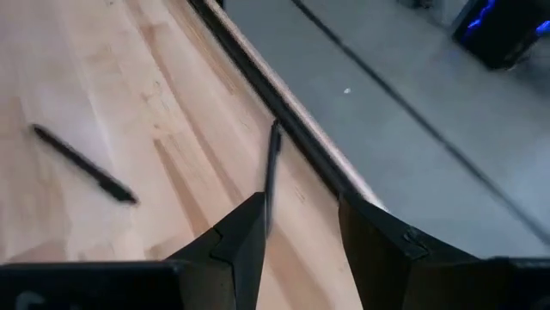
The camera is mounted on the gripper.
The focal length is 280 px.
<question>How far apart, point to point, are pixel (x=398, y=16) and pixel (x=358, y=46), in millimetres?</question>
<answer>roughly 760 millimetres</answer>
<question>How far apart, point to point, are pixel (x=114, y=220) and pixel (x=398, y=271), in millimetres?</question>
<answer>roughly 261 millimetres</answer>
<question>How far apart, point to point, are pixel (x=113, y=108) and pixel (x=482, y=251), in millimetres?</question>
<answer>roughly 1607 millimetres</answer>
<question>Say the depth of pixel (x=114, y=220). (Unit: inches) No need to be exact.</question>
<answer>It's 10 inches away.</answer>
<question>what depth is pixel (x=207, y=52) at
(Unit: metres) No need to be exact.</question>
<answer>Roughly 0.41 metres.</answer>
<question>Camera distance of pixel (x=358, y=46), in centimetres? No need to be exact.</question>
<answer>Roughly 214 centimetres.</answer>
